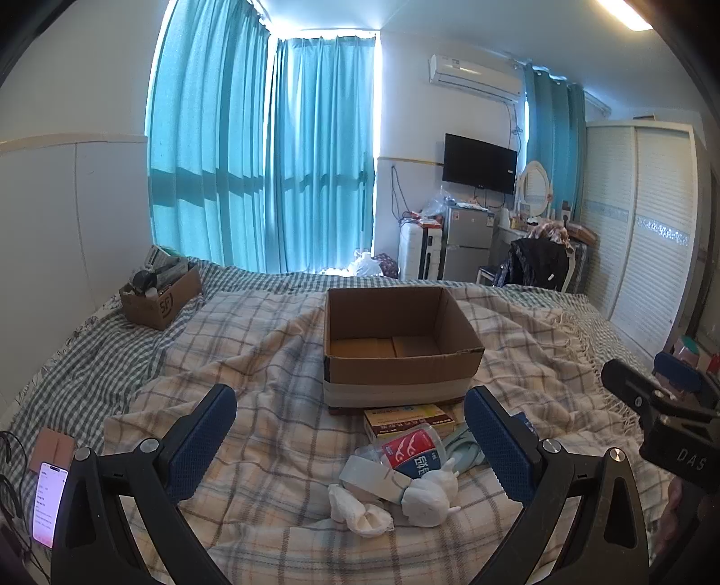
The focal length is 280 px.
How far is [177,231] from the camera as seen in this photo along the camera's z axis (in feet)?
3.338

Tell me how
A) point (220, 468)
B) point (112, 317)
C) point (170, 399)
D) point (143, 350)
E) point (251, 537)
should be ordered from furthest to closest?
1. point (112, 317)
2. point (143, 350)
3. point (170, 399)
4. point (220, 468)
5. point (251, 537)

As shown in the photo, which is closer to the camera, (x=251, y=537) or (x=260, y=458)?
(x=251, y=537)

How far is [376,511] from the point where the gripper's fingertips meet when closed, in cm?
17.5

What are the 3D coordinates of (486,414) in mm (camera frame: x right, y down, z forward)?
(49, 38, 86)

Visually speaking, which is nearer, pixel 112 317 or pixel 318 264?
pixel 112 317

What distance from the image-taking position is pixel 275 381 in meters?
0.402

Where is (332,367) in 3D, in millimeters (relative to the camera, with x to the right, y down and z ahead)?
(-20, 71, 329)

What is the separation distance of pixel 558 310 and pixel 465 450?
48.0cm

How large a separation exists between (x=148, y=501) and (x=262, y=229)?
2353 mm

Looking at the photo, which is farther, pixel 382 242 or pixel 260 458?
pixel 382 242

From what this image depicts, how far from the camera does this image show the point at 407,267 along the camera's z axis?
2.059 m

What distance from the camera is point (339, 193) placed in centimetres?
229.6

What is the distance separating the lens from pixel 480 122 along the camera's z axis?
183.4 cm

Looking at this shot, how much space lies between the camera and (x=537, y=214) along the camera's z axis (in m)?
2.055

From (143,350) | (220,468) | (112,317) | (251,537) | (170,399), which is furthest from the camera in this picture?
(112,317)

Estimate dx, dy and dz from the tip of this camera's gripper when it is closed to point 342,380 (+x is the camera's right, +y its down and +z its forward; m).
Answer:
(-0.009, 0.054, 0.208)

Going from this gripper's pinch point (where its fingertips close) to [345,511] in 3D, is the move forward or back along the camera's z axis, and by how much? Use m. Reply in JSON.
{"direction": "forward", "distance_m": 0.078}

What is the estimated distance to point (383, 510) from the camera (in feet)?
0.693

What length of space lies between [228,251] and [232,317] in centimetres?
121.1

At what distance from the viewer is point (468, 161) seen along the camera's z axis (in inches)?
77.25

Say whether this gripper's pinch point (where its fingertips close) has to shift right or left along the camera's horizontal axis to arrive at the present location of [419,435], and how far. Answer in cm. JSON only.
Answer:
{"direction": "right", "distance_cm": 7.3}

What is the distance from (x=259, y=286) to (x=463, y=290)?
522 mm

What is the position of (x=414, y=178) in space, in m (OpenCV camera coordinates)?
(0.547, -1.098, 2.127)

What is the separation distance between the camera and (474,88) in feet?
5.436

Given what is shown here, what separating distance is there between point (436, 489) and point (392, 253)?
231.3 cm

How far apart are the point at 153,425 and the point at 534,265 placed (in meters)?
1.660
